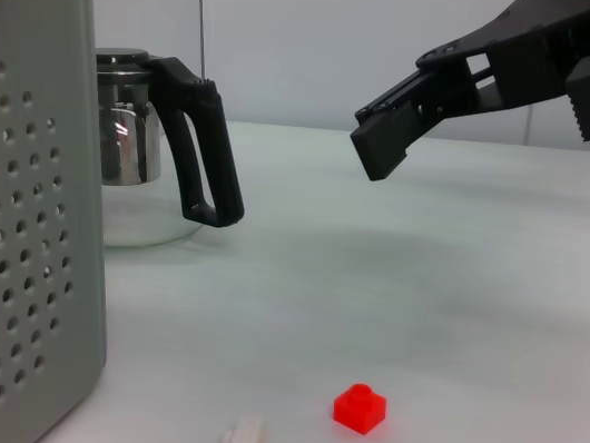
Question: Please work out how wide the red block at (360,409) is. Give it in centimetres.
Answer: 1.8 centimetres

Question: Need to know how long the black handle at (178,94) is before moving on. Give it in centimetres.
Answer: 10.8 centimetres

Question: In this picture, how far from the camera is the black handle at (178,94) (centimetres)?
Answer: 40.8 centimetres

